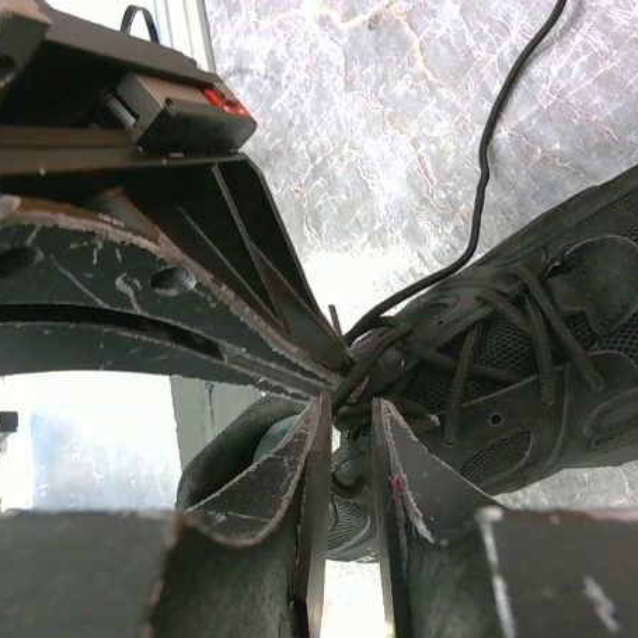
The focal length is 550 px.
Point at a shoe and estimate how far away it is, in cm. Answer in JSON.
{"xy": [634, 328], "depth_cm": 15.7}
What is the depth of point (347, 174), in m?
0.35
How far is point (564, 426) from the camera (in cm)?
16.6
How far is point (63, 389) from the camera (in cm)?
63.1
